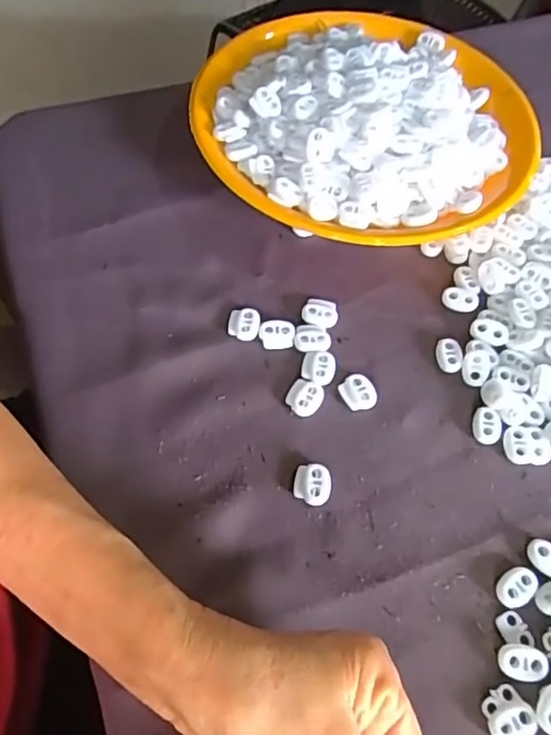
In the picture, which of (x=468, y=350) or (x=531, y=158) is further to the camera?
(x=531, y=158)

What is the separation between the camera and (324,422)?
0.34 metres

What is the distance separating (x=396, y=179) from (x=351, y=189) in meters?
0.03

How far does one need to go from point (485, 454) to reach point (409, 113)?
23.3 centimetres

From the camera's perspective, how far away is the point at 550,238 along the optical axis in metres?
0.41

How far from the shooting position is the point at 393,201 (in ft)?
1.26

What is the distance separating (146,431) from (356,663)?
0.536 ft

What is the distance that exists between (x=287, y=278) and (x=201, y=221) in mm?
77

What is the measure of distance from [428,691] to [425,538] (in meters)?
0.07

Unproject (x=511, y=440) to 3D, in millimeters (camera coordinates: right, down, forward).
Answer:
(133, 42, 340)

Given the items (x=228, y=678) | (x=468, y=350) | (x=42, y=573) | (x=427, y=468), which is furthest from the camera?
(x=468, y=350)

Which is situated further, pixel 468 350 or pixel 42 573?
pixel 468 350

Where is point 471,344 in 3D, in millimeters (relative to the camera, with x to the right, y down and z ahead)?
(120, -14, 368)

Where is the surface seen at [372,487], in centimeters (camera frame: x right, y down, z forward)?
(5.2, 6.5, 32.2)

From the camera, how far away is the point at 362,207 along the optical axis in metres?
0.38

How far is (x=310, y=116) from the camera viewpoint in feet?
1.29

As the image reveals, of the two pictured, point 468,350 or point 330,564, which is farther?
point 468,350

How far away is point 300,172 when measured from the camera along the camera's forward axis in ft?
1.25

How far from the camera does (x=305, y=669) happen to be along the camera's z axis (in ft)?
0.70

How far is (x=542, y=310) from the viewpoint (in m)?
0.38

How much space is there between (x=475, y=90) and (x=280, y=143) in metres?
0.17

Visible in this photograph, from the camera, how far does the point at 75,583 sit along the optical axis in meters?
0.23

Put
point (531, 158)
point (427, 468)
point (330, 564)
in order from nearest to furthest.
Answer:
point (330, 564) < point (427, 468) < point (531, 158)
